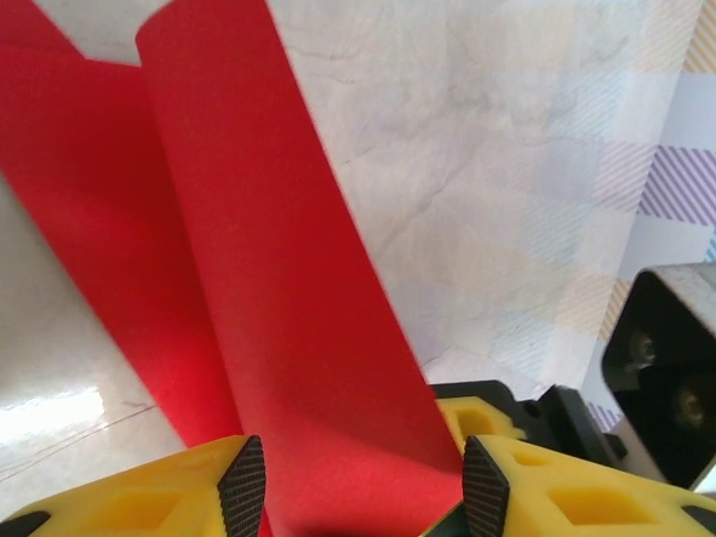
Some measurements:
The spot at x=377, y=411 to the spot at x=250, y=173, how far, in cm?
Best guess: 5.0 cm.
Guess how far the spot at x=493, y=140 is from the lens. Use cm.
22.5 cm or so.
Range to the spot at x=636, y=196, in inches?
About 20.4 in from the camera.
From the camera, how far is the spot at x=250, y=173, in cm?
Estimated at 8.1 cm.
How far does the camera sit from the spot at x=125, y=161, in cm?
The camera is 9.8 cm from the spot at x=125, y=161.
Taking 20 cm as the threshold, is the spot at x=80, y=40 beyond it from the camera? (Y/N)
N
